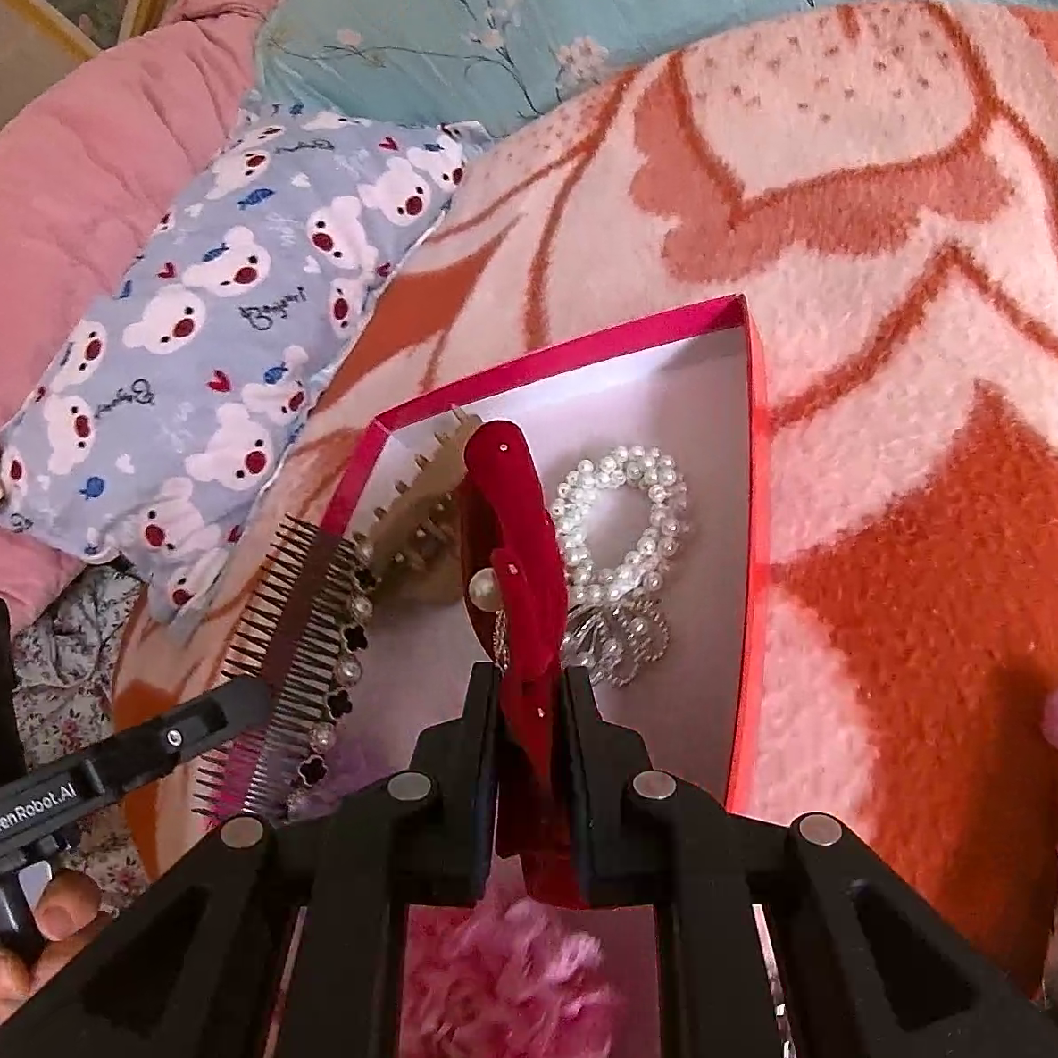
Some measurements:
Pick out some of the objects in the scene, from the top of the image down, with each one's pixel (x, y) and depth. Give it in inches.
pearl bracelet: [641, 572]; 6.6 in
hair comb: [301, 630]; 7.3 in

